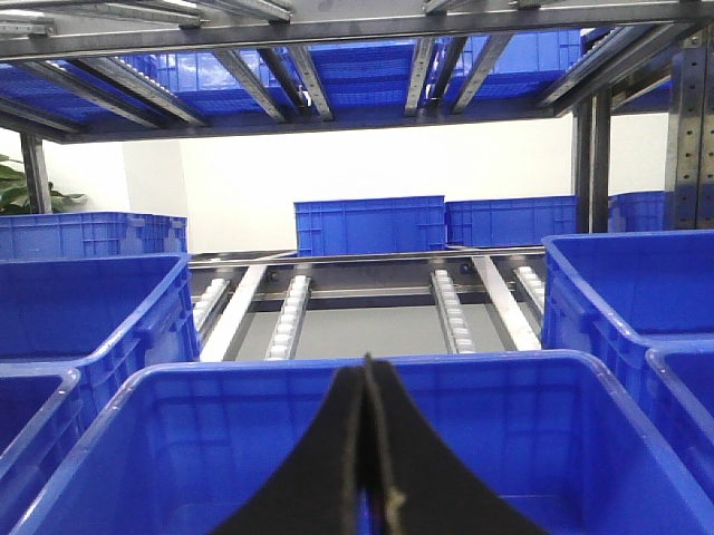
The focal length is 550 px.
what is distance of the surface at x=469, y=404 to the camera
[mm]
519 mm

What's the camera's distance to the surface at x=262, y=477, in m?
0.553 m

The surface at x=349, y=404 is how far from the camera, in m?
0.094 m

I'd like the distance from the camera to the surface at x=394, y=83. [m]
1.776 m

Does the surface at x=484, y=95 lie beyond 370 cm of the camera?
No

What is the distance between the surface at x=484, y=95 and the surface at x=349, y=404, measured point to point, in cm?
203.2 cm

